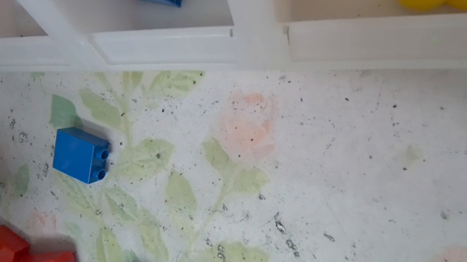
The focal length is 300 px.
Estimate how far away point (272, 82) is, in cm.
20.8
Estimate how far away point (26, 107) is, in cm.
27.6
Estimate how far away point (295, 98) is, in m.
0.20
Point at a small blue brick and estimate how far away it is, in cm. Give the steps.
Location: (81, 152)
Edge pixels: (55, 145), (105, 165)
Size in the image = √((105 − 55)² + (165 − 145)²) = 54 px
True size ≈ 4.4 cm
Depth = focal length × true size / size in the image = 300 × 4.4 / 54 = 24.4 cm
